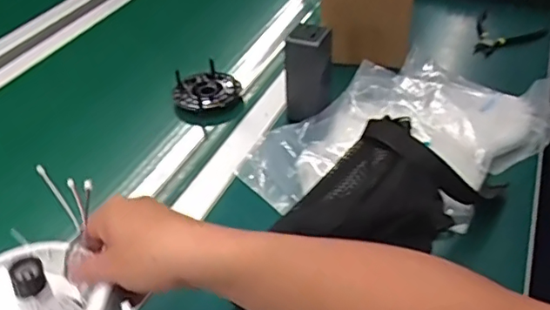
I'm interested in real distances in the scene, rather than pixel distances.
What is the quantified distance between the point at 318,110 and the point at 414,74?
13.6 cm

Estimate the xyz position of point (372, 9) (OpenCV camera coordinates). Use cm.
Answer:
(12.4, -18.5, 70.7)

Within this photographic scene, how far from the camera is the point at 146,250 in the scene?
0.389 metres

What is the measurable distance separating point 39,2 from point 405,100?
1292 mm

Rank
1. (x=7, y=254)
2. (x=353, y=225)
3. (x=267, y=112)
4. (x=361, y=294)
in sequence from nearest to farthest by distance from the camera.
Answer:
(x=361, y=294) → (x=7, y=254) → (x=353, y=225) → (x=267, y=112)

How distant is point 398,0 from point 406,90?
0.367 feet

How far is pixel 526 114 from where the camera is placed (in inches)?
26.42

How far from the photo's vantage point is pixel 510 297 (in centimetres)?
34.9

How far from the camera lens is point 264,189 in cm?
63.7

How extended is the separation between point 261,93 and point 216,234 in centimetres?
37.2

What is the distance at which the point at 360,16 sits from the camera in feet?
2.411

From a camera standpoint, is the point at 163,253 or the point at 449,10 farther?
the point at 449,10

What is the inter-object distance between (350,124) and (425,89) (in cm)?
11.5

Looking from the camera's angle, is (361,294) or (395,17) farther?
(395,17)

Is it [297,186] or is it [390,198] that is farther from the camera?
[297,186]

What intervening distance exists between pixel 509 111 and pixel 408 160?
0.205 m

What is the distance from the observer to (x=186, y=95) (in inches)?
30.72

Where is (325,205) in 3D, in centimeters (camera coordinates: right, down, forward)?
(4.7, 4.7, 51.9)

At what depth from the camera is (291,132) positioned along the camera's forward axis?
2.300ft

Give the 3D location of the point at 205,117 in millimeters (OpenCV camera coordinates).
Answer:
(-94, -50, 758)

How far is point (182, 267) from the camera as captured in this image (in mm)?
385

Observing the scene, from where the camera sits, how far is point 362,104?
0.693 metres

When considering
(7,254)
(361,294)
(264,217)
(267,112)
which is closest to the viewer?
(361,294)
